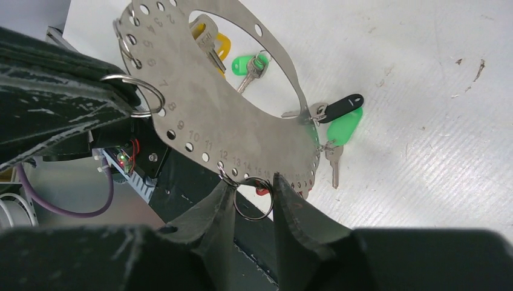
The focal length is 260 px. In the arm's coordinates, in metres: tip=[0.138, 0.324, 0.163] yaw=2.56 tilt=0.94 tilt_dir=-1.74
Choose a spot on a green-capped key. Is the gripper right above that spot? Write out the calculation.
Green-capped key: at (345, 128)
Going straight down, the gripper lands at: (254, 179)
Error right in the image ≈ 0.023 m
Error up in the image ≈ 0.032 m
Image right, in the arm's axes = (cos(yaw), sin(yaw)) = (cos(2.56), sin(2.56)) = (-0.836, 0.549)
Image up, in the arm's axes = (-sin(yaw), cos(yaw)) = (-0.549, -0.836)
Move = error right · image right + error up · image up = 0.023 · (-0.836, 0.549) + 0.032 · (-0.549, -0.836) = (-0.037, -0.014) m
Goal = tip + move = (0.138, 0.324) + (-0.037, -0.014) = (0.101, 0.310) m
Length of the move = √((-0.037)² + (-0.014)²) = 0.040 m
Lined up (within 0.02 m)? 0.040 ≥ 0.02, so no
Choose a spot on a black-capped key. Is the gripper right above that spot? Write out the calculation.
Black-capped key: at (342, 107)
Going straight down, the gripper lands at: (254, 179)
Error right in the image ≈ 0.022 m
Error up in the image ≈ 0.053 m
Image right, in the arm's axes = (cos(yaw), sin(yaw)) = (cos(2.56), sin(2.56)) = (-0.836, 0.549)
Image up, in the arm's axes = (-sin(yaw), cos(yaw)) = (-0.549, -0.836)
Move = error right · image right + error up · image up = 0.022 · (-0.836, 0.549) + 0.053 · (-0.549, -0.836) = (-0.047, -0.032) m
Goal = tip + move = (0.138, 0.324) + (-0.047, -0.032) = (0.091, 0.292) m
Length of the move = √((-0.047)² + (-0.032)²) = 0.057 m
Lined up (within 0.02 m)? 0.057 ≥ 0.02, so no
